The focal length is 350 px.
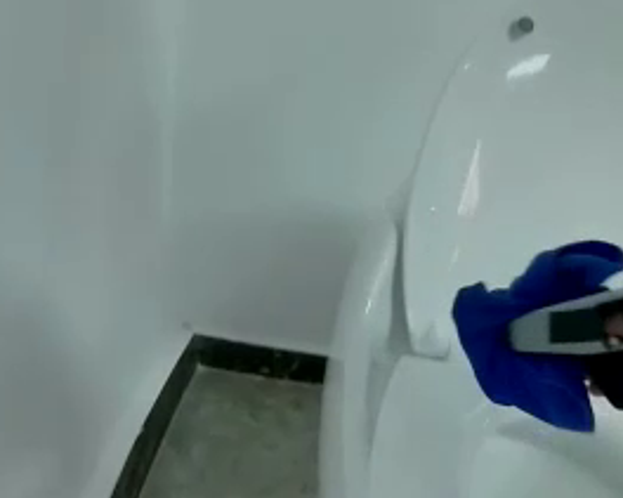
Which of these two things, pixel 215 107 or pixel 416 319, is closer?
pixel 416 319

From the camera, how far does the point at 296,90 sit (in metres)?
0.586

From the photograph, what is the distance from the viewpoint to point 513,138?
0.292 meters

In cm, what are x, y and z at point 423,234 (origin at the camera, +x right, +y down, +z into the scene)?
(9.8, -1.5, 31.5)

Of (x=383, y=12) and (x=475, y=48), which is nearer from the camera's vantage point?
(x=475, y=48)

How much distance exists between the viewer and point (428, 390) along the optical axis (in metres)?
0.270

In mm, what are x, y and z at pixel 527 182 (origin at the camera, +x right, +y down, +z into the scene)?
(196, -73, 301)

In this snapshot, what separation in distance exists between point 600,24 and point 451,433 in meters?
0.397

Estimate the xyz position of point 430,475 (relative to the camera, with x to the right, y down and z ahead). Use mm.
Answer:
(73, 157, 206)

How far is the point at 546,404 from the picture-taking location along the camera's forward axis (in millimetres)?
167

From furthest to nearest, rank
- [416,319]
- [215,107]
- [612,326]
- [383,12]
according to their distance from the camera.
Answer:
1. [215,107]
2. [383,12]
3. [416,319]
4. [612,326]

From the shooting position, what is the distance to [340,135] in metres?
0.595

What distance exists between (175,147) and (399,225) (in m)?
0.481

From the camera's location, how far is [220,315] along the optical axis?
765 mm

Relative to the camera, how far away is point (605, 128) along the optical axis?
277 millimetres

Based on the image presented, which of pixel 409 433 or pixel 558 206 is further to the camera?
pixel 558 206

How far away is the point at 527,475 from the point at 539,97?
424mm

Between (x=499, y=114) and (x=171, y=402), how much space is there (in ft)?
2.373

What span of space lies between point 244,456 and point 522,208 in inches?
24.65

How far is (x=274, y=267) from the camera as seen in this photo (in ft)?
2.308

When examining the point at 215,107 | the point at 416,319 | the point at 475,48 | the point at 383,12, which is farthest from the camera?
the point at 215,107

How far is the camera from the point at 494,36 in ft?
0.878

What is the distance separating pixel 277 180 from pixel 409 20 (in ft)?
1.067
